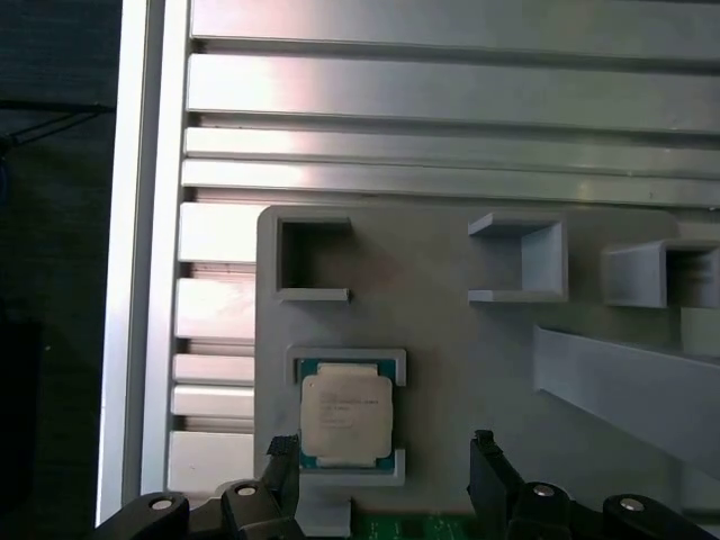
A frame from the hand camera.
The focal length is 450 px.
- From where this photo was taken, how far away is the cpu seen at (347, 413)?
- That's 8.2 in.
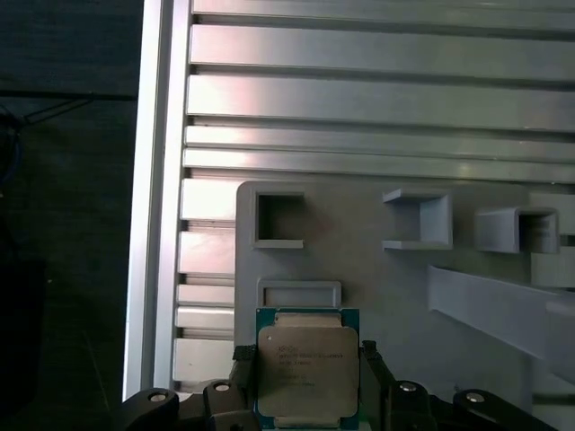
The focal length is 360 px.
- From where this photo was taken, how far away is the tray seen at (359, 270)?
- That's 10.2 in.
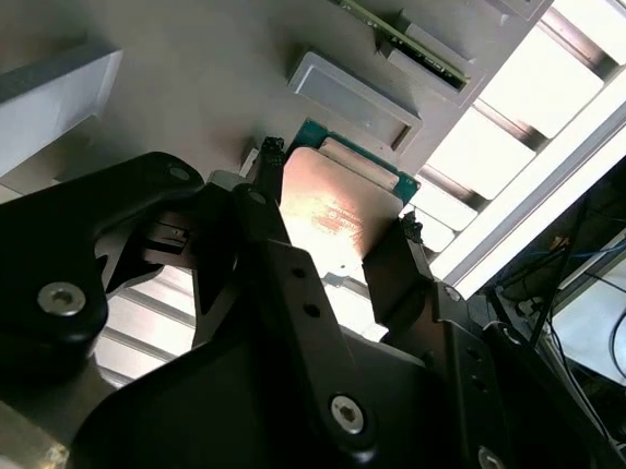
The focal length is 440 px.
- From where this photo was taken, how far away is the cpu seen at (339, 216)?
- That's 5.8 in.
